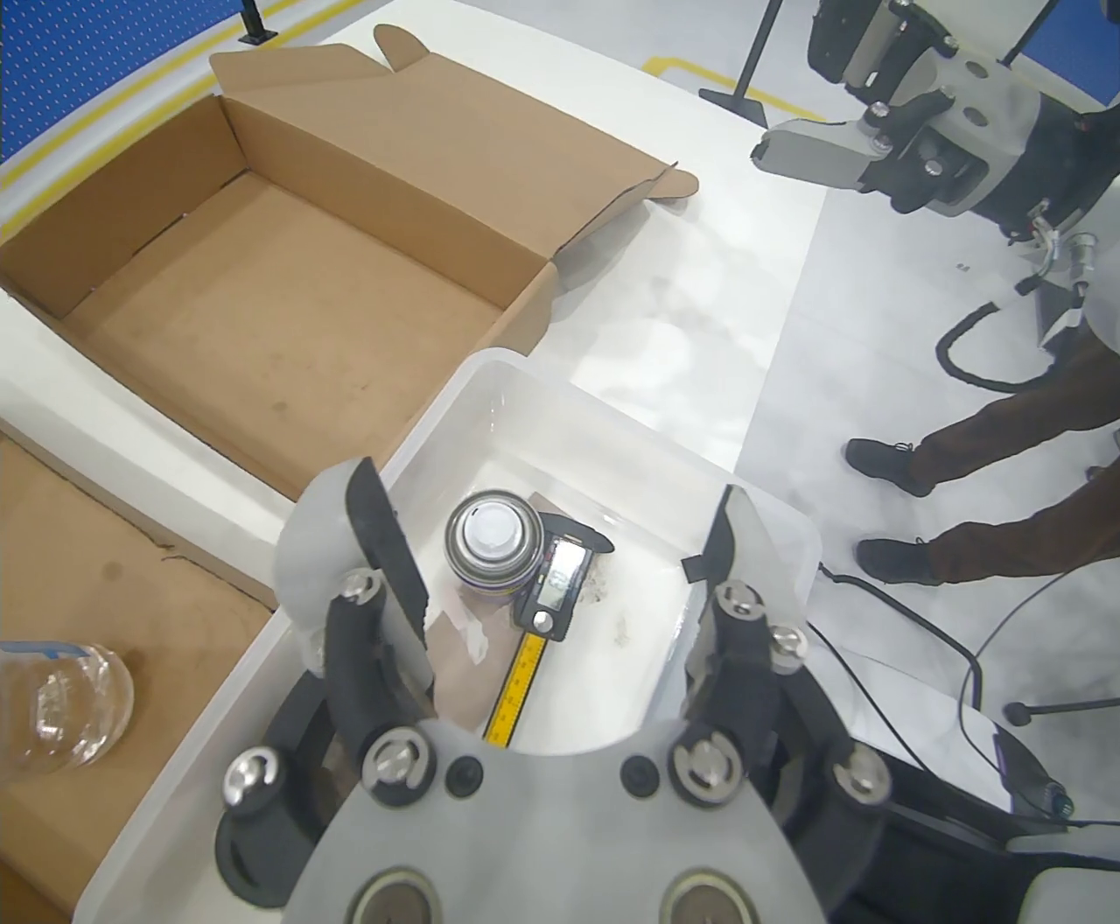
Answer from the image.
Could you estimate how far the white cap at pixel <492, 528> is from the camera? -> 16.9 cm
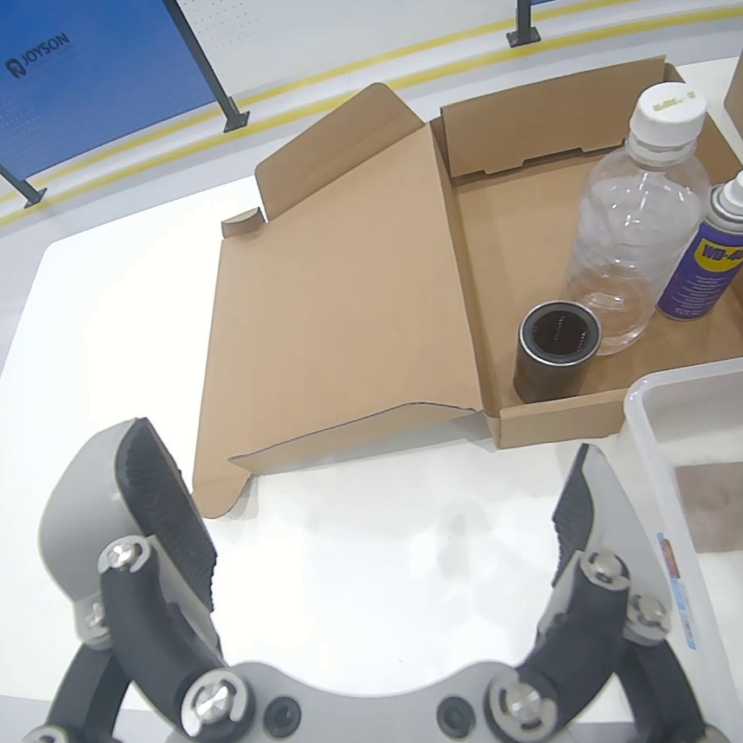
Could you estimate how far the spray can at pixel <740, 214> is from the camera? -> 23.2 cm
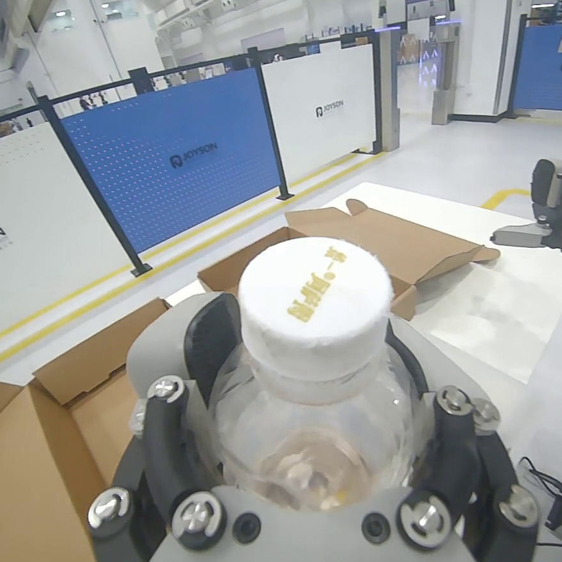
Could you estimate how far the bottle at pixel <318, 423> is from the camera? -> 8.9 cm
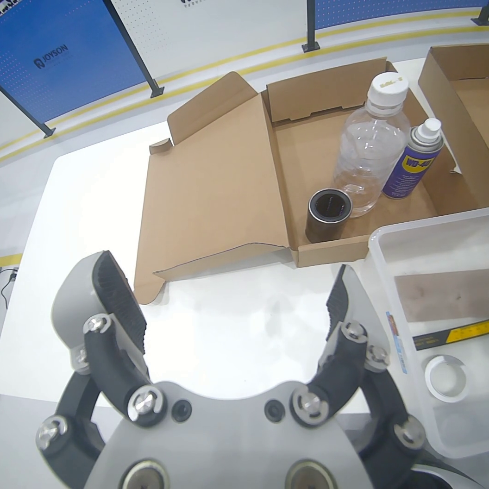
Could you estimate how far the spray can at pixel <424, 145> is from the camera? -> 23.5 cm
